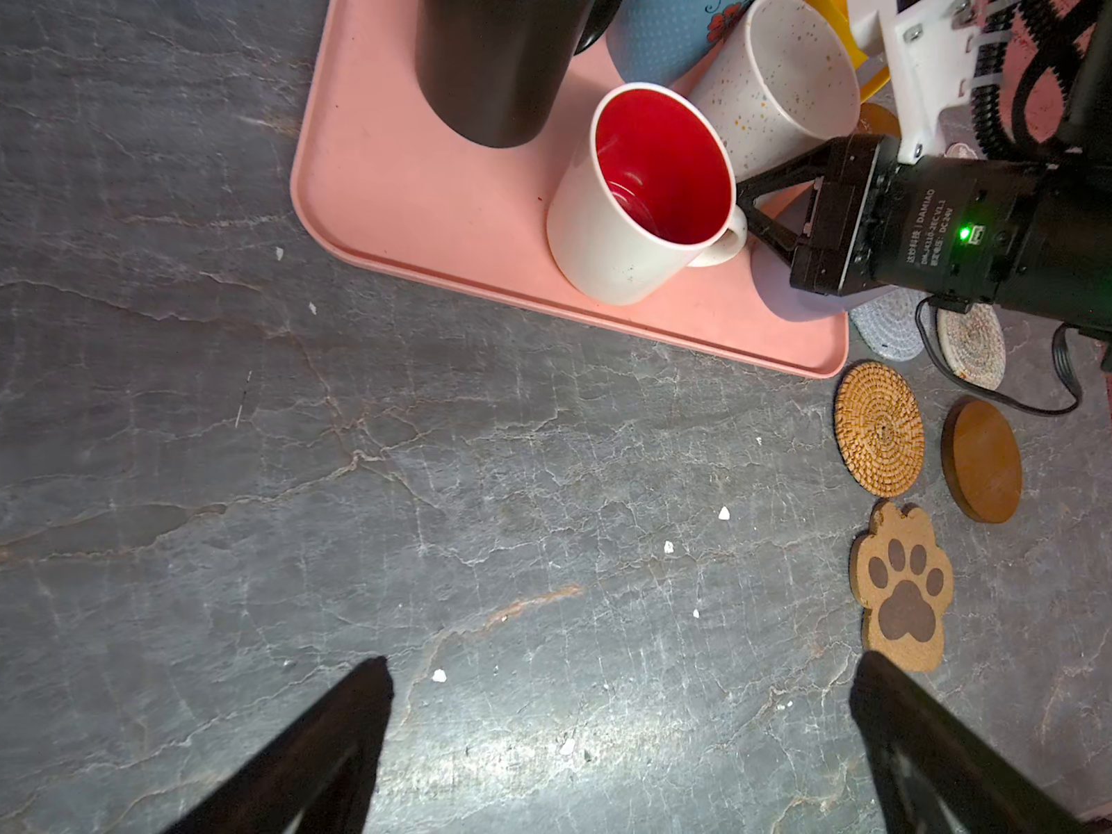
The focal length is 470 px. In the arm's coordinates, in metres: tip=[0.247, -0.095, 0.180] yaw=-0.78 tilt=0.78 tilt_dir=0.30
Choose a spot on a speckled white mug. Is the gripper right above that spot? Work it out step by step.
Speckled white mug: pixel (782, 79)
Going straight down, the gripper lands at: (478, 582)
Error right in the picture ≈ 0.176 m
Error up in the picture ≈ 0.307 m
Picture right, in the arm's axes = (cos(yaw), sin(yaw)) = (cos(-0.78), sin(-0.78)) = (0.711, -0.703)
Picture up, in the arm's axes = (-sin(yaw), cos(yaw)) = (0.703, 0.711)
Move = error right × picture right + error up × picture up = 0.176 × (0.711, -0.703) + 0.307 × (0.703, 0.711) = (0.341, 0.095) m
Goal = tip + move = (0.247, -0.095) + (0.341, 0.095) = (0.588, 0.000) m
Distance to move = √(0.341² + 0.095²) = 0.354 m
Lined up (within 0.02 m)? 0.354 ≥ 0.02, so no
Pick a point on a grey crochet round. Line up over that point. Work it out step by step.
Grey crochet round: pixel (888, 334)
Going straight down, the gripper lands at: (478, 582)
Error right in the picture ≈ 0.343 m
Error up in the picture ≈ 0.178 m
Picture right, in the arm's axes = (cos(yaw), sin(yaw)) = (cos(-0.78), sin(-0.78)) = (0.711, -0.703)
Picture up, in the arm's axes = (-sin(yaw), cos(yaw)) = (0.703, 0.711)
Move = error right × picture right + error up × picture up = 0.343 × (0.711, -0.703) + 0.178 × (0.703, 0.711) = (0.369, -0.115) m
Goal = tip + move = (0.247, -0.095) + (0.369, -0.115) = (0.616, -0.210) m
Distance to move = √(0.369² + (-0.115)²) = 0.387 m
Lined up before moving (within 0.02 m)? 0.387 ≥ 0.02, so no
